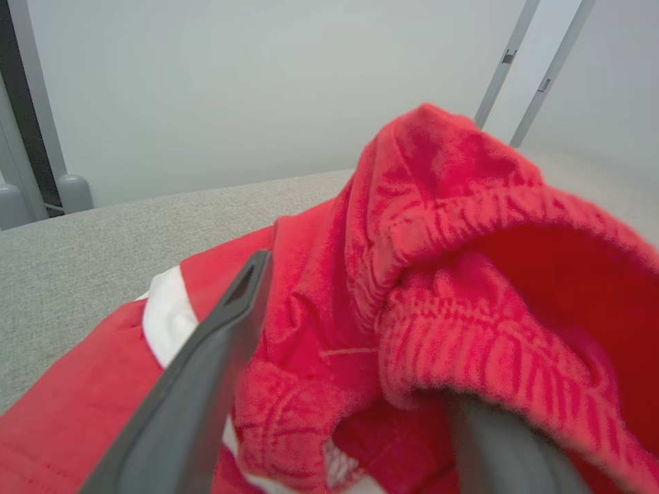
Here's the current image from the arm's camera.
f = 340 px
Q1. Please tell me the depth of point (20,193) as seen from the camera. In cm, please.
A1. 45.6

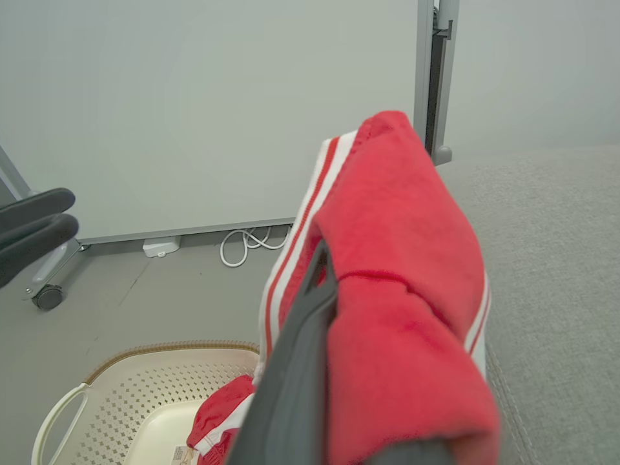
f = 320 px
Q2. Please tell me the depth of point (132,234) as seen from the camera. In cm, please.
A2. 91.9

